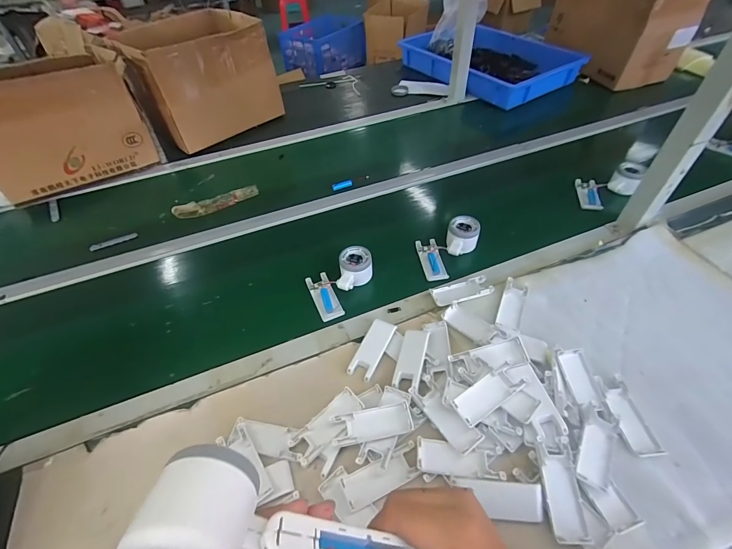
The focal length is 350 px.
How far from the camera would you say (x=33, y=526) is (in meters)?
0.423

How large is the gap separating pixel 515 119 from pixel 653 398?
0.906m

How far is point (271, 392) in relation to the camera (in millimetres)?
528

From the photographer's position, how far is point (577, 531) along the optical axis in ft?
1.245

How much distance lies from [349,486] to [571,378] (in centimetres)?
33.7

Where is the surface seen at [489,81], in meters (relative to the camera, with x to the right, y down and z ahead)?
(0.373, -0.581, 1.044)

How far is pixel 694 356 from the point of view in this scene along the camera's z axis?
0.518 m

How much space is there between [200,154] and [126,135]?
18.1 centimetres

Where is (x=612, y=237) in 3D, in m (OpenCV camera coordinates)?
(0.482, -0.072, 0.677)

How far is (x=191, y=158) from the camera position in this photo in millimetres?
988

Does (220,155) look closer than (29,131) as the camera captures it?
No

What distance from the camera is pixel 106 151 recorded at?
85.8cm

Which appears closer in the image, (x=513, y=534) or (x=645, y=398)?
(x=513, y=534)

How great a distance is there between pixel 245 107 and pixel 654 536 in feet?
3.958

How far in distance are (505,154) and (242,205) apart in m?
0.715

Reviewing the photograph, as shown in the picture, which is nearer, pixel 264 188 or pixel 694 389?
pixel 694 389

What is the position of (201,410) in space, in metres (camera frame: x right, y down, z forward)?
(-0.239, 0.197, 0.502)

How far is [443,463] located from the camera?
42.7 centimetres

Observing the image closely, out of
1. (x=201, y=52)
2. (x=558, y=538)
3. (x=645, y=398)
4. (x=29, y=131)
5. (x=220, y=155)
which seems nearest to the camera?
(x=558, y=538)

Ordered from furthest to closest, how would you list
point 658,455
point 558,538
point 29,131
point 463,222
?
point 29,131 > point 463,222 > point 658,455 > point 558,538

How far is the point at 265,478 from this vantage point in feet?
1.379

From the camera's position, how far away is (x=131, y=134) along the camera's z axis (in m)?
0.872

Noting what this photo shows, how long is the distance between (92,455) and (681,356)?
2.789 feet
